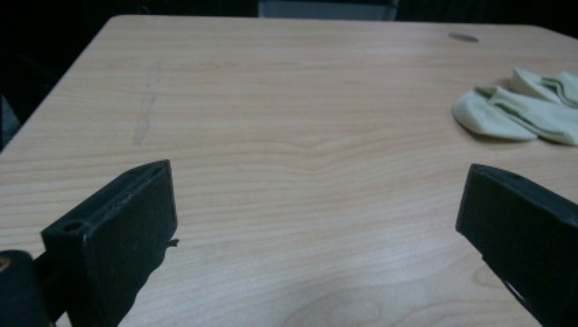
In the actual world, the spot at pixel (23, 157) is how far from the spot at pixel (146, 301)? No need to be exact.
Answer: 140 mm
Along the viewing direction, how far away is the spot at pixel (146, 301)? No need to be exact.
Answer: 125 mm
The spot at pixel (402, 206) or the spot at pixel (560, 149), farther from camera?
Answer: the spot at pixel (560, 149)
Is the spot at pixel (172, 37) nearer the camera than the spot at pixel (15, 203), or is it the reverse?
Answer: the spot at pixel (15, 203)
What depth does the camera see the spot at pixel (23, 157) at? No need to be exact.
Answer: 188 mm
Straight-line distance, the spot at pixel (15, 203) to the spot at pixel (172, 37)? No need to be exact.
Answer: 298 mm
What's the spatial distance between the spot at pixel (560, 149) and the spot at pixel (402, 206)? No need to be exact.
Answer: 176 mm
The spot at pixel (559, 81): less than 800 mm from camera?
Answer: yes
